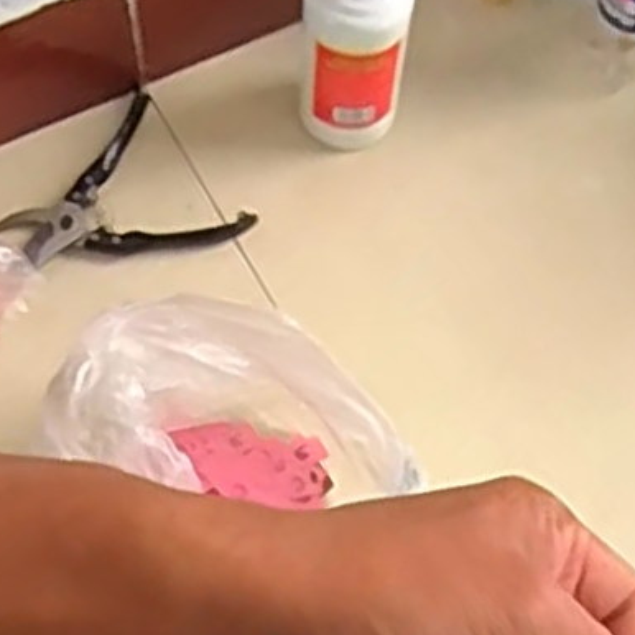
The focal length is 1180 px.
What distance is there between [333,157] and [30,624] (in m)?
0.701

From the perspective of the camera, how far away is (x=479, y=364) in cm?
95.0

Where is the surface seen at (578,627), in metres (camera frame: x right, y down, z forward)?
(0.066, 0.078, 0.295)

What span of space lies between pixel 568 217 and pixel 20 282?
440mm

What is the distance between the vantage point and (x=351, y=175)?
950mm

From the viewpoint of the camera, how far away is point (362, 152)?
95.4 centimetres

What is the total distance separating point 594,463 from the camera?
36.86 inches

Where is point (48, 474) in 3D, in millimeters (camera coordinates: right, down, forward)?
(-69, 41, 300)

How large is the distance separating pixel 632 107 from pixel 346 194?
259 mm

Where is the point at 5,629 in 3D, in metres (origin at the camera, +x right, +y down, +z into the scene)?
(-0.078, 0.078, 0.288)

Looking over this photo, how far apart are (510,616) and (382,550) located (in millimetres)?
35

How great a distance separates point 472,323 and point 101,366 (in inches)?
14.73

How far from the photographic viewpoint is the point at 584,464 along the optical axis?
0.935m

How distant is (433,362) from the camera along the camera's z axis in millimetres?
945

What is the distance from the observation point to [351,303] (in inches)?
36.90

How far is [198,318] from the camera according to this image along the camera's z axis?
737 millimetres

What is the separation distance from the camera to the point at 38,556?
0.944 feet

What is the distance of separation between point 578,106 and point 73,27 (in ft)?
1.364
